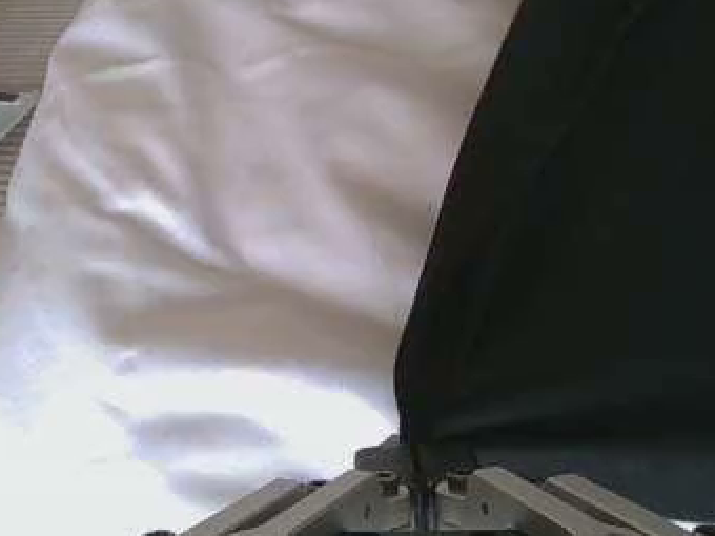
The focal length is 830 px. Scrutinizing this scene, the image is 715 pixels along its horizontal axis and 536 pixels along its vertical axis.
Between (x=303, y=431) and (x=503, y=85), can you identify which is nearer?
(x=303, y=431)

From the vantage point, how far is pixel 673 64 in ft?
1.136

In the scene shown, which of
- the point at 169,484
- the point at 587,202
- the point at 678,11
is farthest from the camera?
the point at 678,11

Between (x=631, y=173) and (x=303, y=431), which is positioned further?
(x=631, y=173)

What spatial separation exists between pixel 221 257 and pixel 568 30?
18.1cm

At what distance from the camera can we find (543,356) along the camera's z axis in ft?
0.844

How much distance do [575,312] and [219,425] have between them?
0.386 feet

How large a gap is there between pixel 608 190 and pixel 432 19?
0.444ft

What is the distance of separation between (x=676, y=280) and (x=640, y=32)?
141 mm

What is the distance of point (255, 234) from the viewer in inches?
12.10

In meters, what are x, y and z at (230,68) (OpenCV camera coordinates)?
(-0.057, -0.089, 0.371)

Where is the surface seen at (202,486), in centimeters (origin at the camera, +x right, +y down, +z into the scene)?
(-4.5, 6.3, 23.9)

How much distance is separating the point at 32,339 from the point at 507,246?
16.4 centimetres

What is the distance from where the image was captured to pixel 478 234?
0.937ft

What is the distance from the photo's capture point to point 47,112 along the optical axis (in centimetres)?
37.6

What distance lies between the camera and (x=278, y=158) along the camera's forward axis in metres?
0.331

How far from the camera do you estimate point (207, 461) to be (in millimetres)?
241

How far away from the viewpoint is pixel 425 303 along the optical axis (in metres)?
0.268

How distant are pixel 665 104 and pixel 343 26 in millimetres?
150

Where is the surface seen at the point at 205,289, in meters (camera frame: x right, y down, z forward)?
(-0.052, 0.007, 0.285)

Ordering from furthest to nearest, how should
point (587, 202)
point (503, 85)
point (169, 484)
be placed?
point (503, 85) > point (587, 202) > point (169, 484)

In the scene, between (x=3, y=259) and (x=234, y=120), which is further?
(x=234, y=120)

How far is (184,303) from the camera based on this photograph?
279 millimetres
